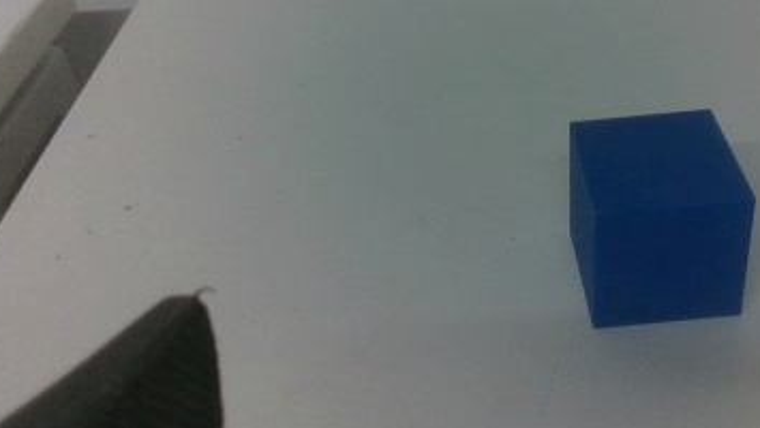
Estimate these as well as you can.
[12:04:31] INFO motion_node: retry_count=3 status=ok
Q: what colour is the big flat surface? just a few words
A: white or pale grey
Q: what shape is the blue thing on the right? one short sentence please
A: it's shaped like a cube.
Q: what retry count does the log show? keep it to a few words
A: 3 retries
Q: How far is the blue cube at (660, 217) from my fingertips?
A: 178mm.
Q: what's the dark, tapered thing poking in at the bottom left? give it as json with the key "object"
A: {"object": "gripper finger"}
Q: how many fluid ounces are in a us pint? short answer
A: 16 fluid ounces
